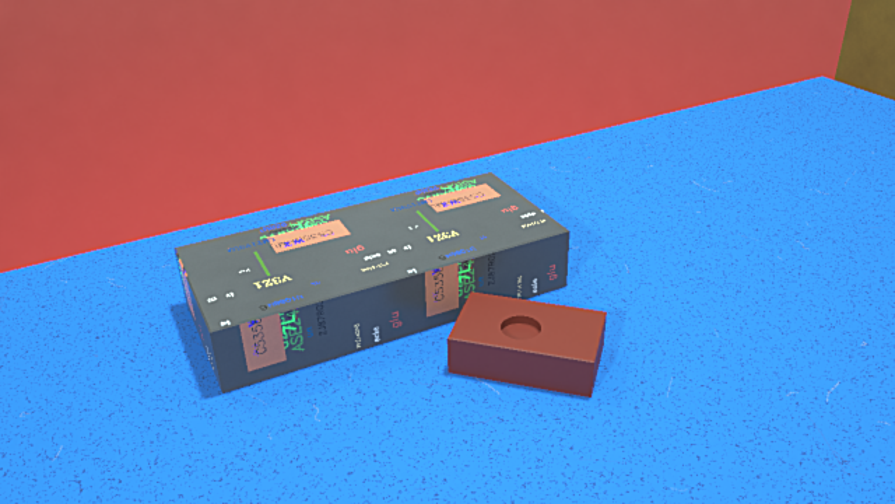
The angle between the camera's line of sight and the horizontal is 30 degrees.
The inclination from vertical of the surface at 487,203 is 90 degrees.
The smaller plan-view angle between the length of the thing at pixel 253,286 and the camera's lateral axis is 27 degrees.
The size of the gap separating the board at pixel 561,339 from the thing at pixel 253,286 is 5 millimetres.
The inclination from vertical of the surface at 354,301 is 0 degrees.
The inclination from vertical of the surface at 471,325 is 90 degrees.
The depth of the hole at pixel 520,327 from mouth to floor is 4 millimetres.
